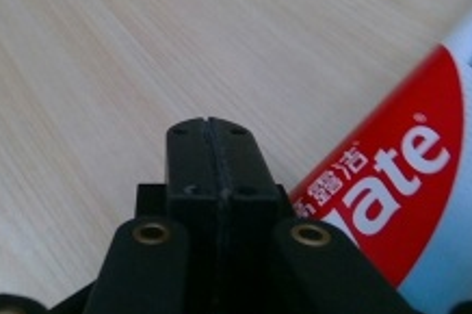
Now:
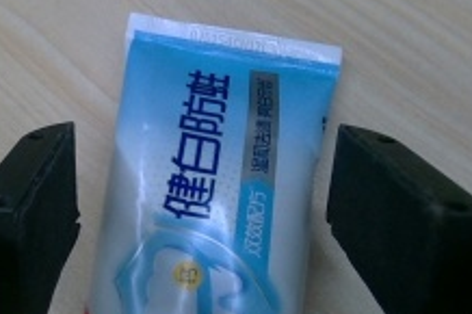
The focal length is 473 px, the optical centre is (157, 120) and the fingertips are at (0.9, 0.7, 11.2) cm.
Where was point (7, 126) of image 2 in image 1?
[319, 5]
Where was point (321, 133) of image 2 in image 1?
out of view
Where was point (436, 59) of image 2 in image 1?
out of view
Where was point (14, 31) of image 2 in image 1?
out of view
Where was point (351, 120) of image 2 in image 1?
out of view
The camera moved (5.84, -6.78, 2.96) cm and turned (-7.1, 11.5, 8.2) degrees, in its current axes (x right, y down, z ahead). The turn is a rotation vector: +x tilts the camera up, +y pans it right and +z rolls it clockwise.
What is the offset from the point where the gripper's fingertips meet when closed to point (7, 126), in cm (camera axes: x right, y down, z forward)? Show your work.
Match in image 1: (319, 5)
Lens distortion: small
With the camera's turn undone = (319, 5) rotated by (7.1, -11.5, -8.2) degrees = (201, -68)
Disparity in x = 201 − 7 = 194 px
Pixels from centre = 201 − 157 = 44 px
Depth = (focal length × move right − pixels from centre × move ahead) ÷ disparity = (473 × 5.84 − 44 × 2.96) ÷ 194 = (2762.32 − 130.24) ÷ 194 = 2632.08 ÷ 194 = 13.6 cm
Right of the camera = (x − centre x) × depth ÷ focal length = (7 − 157) × 13.6 ÷ 473 = -4.3 cm
Down from the camera = (y − centre y) × depth ÷ focal length = (126 − 120) × 13.6 ÷ 473 = 0.2 cm
Offset = (right, down, depth) − fingertips = (-4.3, 0.2, 13.6) − (0.9, 0.7, 11.2) = (-5.2, -0.5, 2.4) cm
Between the fingers? no
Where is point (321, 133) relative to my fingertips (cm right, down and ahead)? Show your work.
Match in image 1: out of view, so can't triangulate
Estimated depth ≈ 11.8 cm
Right of the camera = (x − centre x) × depth ÷ focal length = (321 − 157) × 11.8 ÷ 473 = 4.1 cm
Down from the camera = (y − centre y) × depth ÷ focal length = (133 − 120) × 11.8 ÷ 473 = 0.3 cm
Offset = (right, down, depth) − fingertips = (4.1, 0.3, 11.8) − (0.9, 0.7, 11.2) = (3.2, -0.4, 0.6) cm
Between the fingers? maybe
